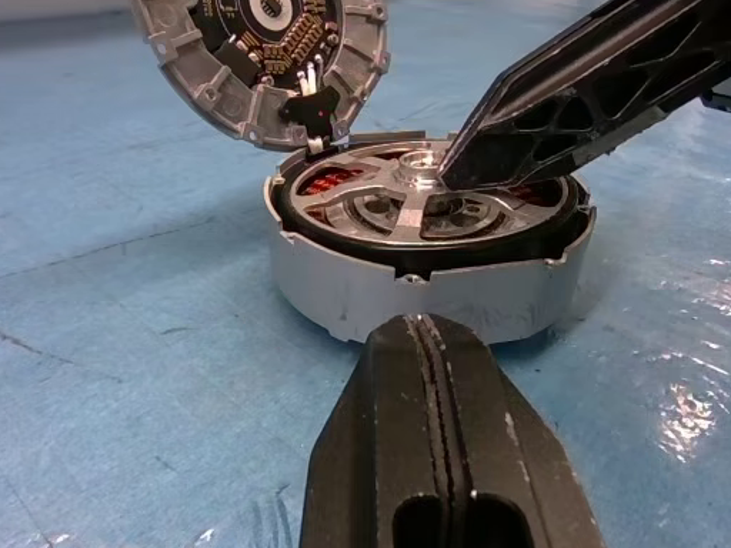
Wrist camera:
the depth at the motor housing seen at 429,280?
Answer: Around 13.0 centimetres.
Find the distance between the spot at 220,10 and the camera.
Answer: 16.8 centimetres from the camera.
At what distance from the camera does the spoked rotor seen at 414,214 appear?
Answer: Depth: 14.6 centimetres.
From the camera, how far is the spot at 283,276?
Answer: Depth: 15.3 centimetres.
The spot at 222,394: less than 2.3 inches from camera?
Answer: no
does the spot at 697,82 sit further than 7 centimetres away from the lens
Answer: yes
